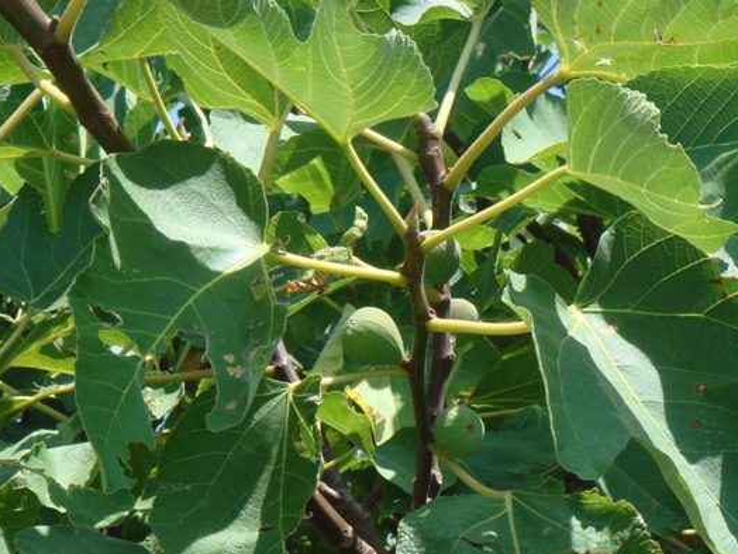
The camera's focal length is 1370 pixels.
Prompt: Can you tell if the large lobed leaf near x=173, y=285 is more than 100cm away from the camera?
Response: no

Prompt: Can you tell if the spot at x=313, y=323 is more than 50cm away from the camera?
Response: yes

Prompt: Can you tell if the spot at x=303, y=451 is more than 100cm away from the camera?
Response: no

